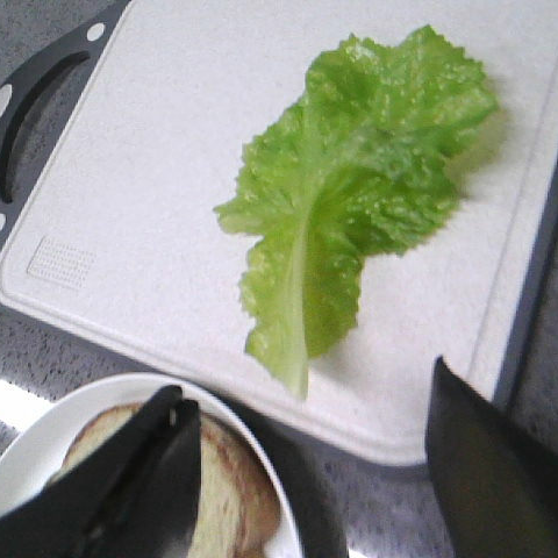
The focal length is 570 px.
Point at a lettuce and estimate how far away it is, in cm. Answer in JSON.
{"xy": [344, 183], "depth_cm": 24.2}
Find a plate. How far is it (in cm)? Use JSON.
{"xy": [19, 476], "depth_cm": 27.4}
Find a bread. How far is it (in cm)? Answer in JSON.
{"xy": [238, 502], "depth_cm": 21.2}
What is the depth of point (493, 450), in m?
0.083
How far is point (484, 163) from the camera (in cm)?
23.9
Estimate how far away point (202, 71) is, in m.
0.340
